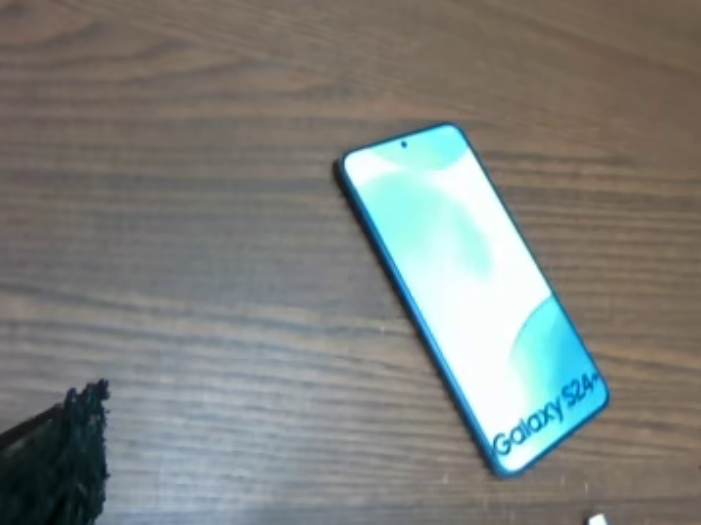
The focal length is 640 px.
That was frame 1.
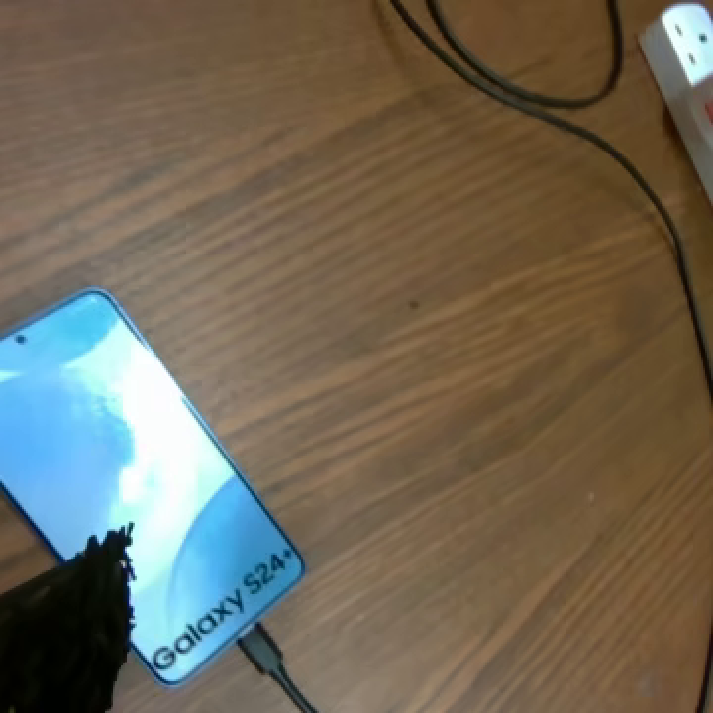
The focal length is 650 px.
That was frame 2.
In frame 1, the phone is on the right.
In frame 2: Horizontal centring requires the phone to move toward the right.
